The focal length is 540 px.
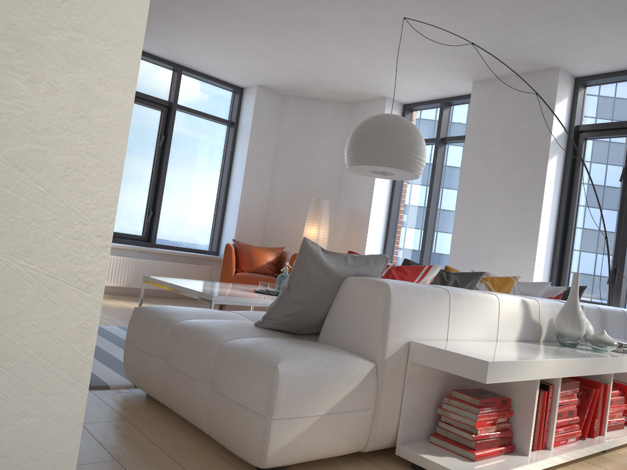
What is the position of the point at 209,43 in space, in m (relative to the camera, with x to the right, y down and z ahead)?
(-1.18, -2.17, 6.13)

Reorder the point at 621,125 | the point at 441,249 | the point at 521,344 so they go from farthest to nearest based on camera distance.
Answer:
the point at 441,249 → the point at 621,125 → the point at 521,344

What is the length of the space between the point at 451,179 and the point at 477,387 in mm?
4598

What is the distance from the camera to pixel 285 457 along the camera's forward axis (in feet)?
6.04

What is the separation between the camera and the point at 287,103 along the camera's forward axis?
7710mm

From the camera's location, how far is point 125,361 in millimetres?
2675

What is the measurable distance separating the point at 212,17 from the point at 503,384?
14.9 feet

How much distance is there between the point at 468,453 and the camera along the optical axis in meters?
2.14

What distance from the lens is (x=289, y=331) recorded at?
2.44 metres

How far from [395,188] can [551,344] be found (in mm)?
4556

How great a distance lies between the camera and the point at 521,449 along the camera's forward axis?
2.30 metres

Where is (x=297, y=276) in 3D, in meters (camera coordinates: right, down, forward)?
(-0.07, 0.17, 2.29)

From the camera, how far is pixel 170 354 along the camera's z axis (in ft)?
7.69

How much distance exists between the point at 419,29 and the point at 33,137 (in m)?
5.19

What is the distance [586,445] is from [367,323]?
4.30 ft

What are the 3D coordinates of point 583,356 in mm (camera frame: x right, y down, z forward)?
(1261, 567, 2532)

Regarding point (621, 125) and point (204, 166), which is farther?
point (204, 166)

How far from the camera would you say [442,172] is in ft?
22.6

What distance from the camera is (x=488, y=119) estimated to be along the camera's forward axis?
594 centimetres

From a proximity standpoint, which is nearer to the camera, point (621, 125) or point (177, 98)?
point (621, 125)

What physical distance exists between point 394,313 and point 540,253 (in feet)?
12.3

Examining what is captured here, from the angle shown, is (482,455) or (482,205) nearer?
(482,455)

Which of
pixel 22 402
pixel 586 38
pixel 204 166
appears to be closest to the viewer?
pixel 22 402
